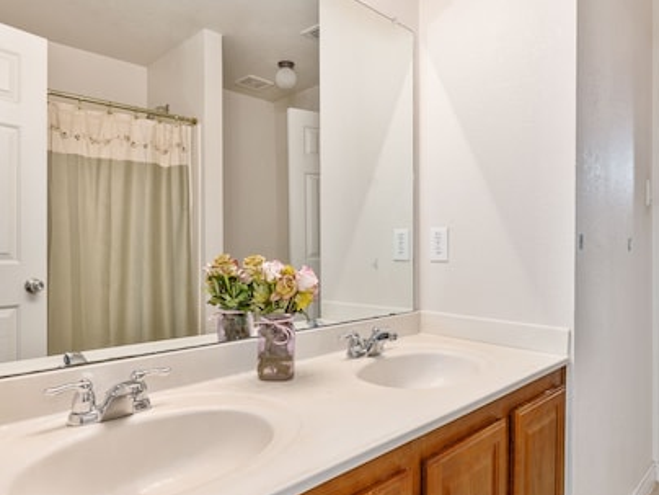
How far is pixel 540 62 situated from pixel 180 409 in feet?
4.84

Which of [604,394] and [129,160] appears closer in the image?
[129,160]

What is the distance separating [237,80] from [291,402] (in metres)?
0.93

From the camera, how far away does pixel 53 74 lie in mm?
1064

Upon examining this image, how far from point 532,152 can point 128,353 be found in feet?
4.42

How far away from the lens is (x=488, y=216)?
170 cm

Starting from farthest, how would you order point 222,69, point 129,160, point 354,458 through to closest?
1. point 222,69
2. point 129,160
3. point 354,458

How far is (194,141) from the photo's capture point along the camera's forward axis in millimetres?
1322

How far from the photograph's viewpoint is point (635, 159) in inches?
80.5

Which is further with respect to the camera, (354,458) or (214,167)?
(214,167)

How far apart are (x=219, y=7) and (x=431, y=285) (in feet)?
3.97

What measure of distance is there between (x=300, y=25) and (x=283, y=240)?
73 cm

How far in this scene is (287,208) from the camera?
5.11ft

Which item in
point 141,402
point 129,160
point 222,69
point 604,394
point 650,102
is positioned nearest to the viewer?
point 141,402

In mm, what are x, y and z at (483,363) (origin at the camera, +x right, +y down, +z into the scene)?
(469, 351, 1457)

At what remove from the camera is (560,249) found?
152cm

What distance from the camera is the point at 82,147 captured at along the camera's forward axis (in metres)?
1.10

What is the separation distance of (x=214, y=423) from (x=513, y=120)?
133 centimetres

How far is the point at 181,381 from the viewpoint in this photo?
3.83 feet

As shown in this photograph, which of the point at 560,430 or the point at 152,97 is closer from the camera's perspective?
the point at 152,97

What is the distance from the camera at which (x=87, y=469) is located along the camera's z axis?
89cm

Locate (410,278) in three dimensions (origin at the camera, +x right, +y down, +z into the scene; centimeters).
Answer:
(32, 12, 190)

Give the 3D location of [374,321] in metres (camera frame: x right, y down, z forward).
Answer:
(0.16, 0.26, 1.73)
